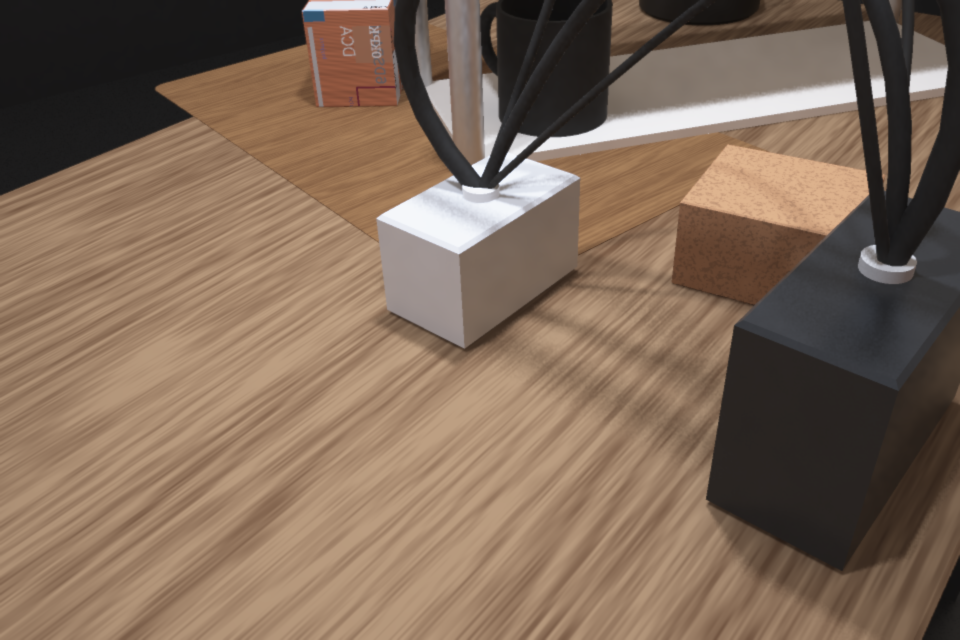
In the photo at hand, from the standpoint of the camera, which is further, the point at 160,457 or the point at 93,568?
the point at 160,457

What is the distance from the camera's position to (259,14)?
322.5cm

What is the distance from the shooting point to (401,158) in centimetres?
61.9

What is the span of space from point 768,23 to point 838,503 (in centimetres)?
63.2

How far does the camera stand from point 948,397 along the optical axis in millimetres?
379

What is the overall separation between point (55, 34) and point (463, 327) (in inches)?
115.37

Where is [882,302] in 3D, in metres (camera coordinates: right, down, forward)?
(0.139, -0.006, 0.307)

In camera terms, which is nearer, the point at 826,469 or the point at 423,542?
the point at 826,469

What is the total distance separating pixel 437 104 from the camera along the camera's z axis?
2.221ft

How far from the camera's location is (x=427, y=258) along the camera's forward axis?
424 mm

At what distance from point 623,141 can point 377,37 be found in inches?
7.92

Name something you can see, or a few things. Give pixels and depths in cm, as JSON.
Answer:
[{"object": "box", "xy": [758, 220], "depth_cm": 43.6}]

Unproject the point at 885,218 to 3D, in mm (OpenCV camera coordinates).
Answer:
(138, -35, 304)

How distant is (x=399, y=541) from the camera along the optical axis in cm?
34.5

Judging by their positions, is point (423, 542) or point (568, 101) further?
point (568, 101)

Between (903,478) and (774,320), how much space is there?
4.51 inches

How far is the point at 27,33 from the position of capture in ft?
9.23

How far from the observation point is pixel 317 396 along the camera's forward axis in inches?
16.42
